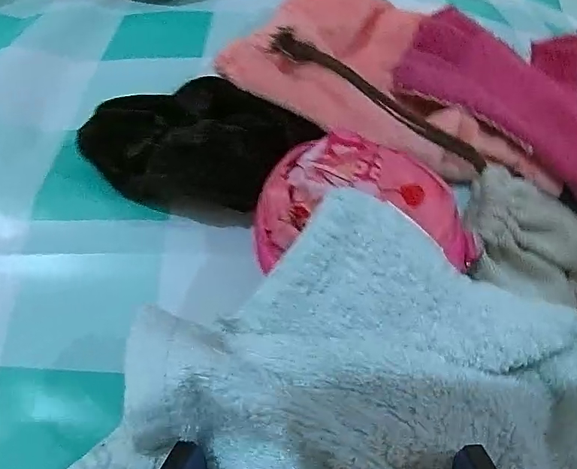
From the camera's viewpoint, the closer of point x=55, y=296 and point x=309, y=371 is point x=309, y=371.
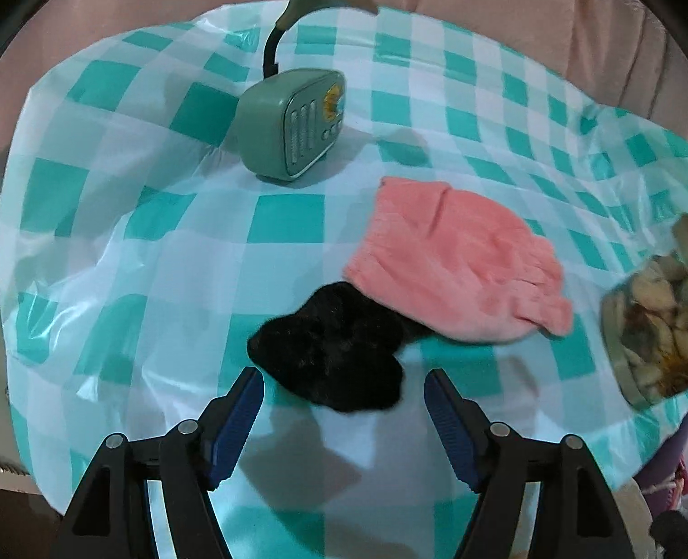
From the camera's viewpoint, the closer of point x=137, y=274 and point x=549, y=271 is point x=137, y=274.
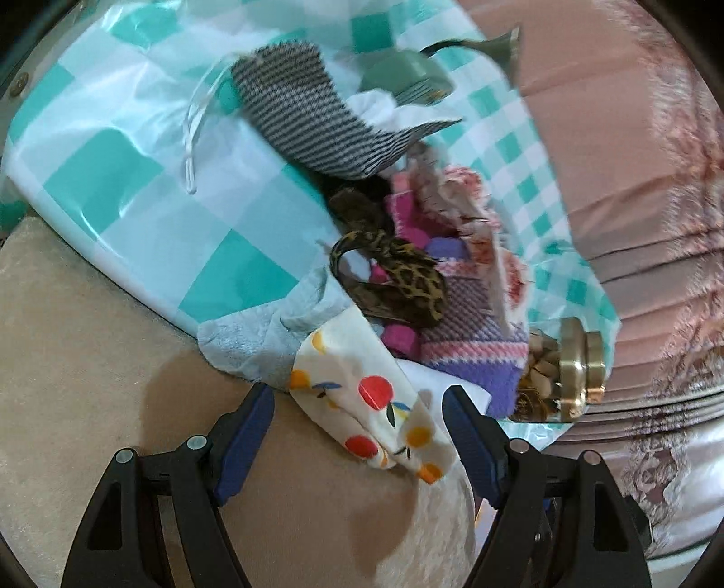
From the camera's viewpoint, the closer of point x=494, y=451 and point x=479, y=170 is point x=494, y=451.
